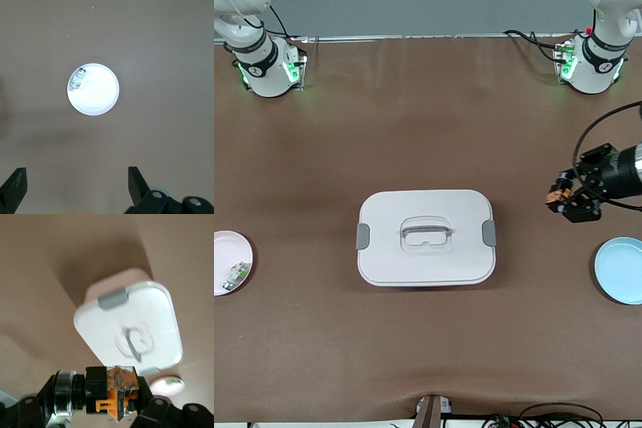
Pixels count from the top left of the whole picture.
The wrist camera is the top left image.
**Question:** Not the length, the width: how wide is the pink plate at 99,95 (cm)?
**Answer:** 18.6 cm

